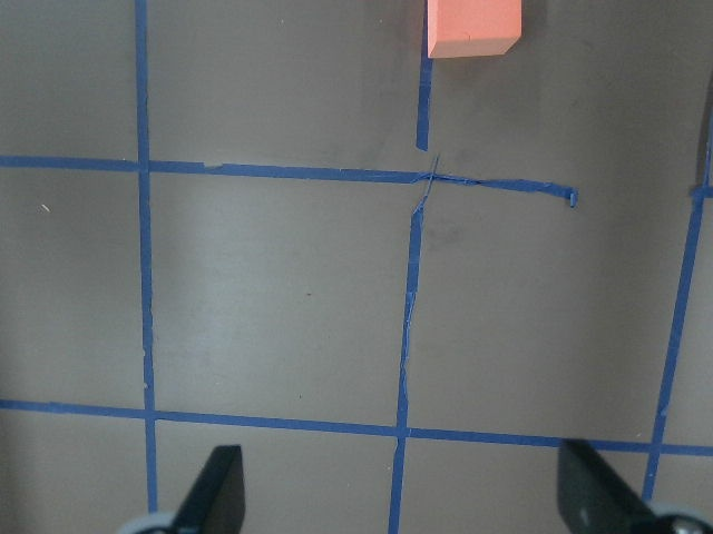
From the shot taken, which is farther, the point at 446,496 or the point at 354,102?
the point at 446,496

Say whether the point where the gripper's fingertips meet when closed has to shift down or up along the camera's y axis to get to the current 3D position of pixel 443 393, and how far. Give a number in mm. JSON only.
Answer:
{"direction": "down", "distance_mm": 60}

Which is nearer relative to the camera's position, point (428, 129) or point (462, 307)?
point (428, 129)

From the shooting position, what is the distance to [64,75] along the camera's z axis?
0.449 metres

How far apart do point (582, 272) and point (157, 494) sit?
1.535 feet

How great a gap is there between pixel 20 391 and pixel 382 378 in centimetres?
36.0

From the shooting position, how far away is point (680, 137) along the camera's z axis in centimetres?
43.2

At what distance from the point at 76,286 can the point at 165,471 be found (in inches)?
8.02

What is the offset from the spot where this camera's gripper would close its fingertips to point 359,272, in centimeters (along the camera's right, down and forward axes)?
(-1.1, -5.5, 30.9)

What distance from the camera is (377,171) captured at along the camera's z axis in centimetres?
45.1

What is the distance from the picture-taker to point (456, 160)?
0.446 m

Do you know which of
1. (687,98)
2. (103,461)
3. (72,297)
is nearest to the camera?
(687,98)

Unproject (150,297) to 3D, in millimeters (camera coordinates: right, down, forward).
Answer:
(-194, 27, 485)

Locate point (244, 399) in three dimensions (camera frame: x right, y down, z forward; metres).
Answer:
(-0.110, 0.127, 0.500)

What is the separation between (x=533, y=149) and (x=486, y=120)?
0.047m

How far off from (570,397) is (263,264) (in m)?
0.312

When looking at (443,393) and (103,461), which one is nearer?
(443,393)

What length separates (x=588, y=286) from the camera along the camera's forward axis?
0.461 m

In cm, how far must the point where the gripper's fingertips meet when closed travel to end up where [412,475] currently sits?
37.8

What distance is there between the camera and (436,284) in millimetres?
468

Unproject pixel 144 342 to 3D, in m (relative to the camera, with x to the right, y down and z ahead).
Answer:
(-0.204, 0.070, 0.494)

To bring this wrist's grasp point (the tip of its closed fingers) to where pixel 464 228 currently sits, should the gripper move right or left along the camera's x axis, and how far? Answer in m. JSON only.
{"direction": "right", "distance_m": 0.081}

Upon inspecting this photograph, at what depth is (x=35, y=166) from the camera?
1.529 feet

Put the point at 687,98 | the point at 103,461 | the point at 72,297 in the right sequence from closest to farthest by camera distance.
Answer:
the point at 687,98
the point at 72,297
the point at 103,461

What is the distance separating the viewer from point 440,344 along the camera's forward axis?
1.572 feet

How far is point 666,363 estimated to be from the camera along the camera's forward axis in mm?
471

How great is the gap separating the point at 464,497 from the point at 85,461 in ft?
1.255
